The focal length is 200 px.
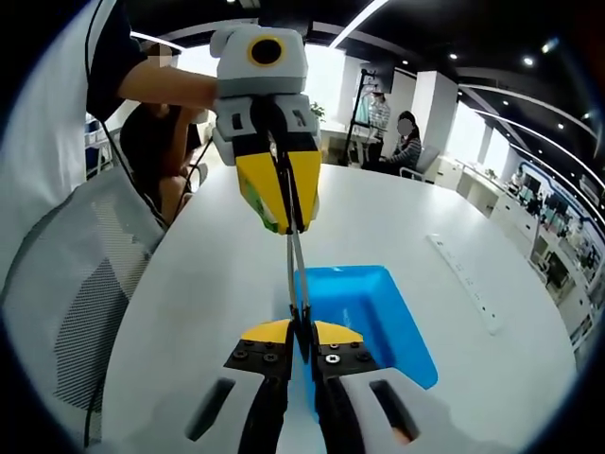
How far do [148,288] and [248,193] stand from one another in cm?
23.4

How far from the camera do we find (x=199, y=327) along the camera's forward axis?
0.189 m

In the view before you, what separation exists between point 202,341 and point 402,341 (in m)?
0.222

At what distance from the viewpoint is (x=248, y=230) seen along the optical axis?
351 millimetres

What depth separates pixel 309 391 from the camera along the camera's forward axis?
0.501 ft

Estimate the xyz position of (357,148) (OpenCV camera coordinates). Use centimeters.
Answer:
(62.3, -96.2, 213.2)

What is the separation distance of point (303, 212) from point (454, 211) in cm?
76.6

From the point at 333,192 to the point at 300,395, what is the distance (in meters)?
0.480

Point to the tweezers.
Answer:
(301, 260)

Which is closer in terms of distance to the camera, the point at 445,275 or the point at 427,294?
the point at 427,294

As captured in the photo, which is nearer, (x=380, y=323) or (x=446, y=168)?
(x=380, y=323)

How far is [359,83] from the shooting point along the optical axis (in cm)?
145.1

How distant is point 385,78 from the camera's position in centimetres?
126.0

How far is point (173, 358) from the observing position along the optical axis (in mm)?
148

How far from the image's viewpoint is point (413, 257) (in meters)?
0.351

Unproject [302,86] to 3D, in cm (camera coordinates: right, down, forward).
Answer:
(-0.2, -12.5, 14.0)

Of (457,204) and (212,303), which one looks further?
(457,204)

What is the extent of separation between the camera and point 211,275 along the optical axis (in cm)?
25.5
